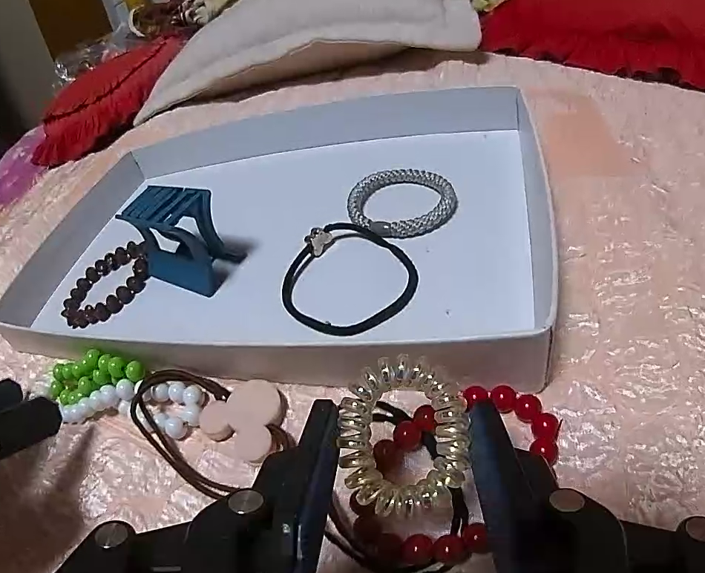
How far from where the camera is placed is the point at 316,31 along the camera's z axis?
41.0 cm

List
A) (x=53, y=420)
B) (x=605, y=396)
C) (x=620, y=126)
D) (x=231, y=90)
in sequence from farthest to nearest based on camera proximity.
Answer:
(x=231, y=90) > (x=620, y=126) > (x=53, y=420) > (x=605, y=396)

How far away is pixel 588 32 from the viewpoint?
0.35 meters

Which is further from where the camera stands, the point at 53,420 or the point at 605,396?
the point at 53,420

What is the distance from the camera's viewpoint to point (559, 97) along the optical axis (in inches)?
12.19

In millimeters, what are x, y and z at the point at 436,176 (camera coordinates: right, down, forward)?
(47, -62, 250)

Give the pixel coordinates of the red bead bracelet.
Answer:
[528, 418]

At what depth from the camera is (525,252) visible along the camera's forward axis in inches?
7.89

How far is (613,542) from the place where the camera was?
0.192ft

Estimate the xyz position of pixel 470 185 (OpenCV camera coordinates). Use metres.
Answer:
(0.065, -0.057, 0.247)

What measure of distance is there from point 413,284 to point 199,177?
9.25 inches

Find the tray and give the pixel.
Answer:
(542,292)

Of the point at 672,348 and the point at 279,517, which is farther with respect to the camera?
the point at 672,348

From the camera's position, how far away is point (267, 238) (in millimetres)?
260

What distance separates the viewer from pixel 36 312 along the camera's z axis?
282mm

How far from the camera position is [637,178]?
219mm

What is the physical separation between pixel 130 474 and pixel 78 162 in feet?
1.76

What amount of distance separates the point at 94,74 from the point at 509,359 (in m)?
0.74

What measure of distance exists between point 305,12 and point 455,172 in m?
0.29
